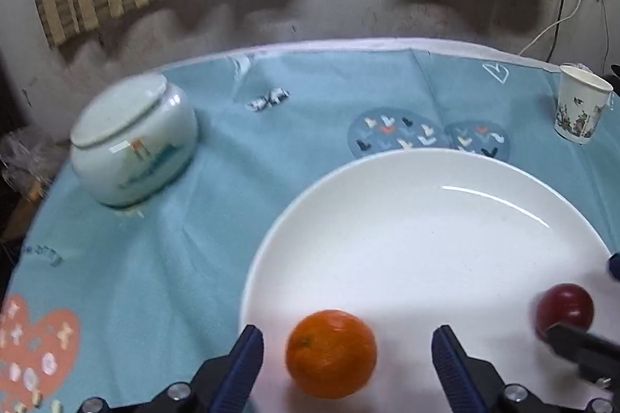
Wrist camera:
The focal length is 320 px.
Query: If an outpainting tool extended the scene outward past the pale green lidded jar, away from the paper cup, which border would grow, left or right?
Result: left
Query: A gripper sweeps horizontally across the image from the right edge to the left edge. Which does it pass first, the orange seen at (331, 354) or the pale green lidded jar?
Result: the orange
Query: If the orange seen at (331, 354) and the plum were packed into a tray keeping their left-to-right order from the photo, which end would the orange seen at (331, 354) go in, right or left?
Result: left
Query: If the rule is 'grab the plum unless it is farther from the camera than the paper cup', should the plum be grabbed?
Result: yes
